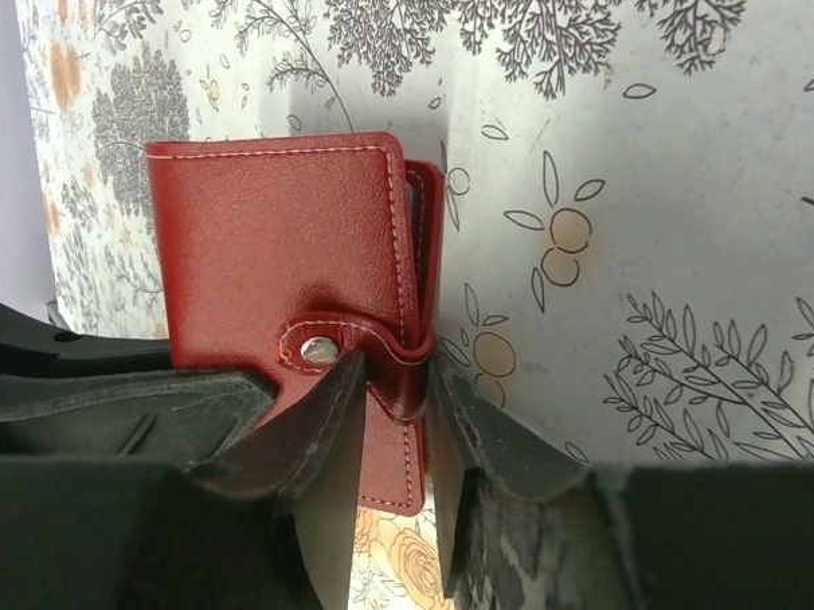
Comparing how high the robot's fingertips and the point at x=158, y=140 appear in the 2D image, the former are lower.
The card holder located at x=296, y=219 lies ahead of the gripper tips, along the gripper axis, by 0.022 meters.
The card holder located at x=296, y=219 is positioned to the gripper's left.
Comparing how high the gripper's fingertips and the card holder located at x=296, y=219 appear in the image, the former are lower.
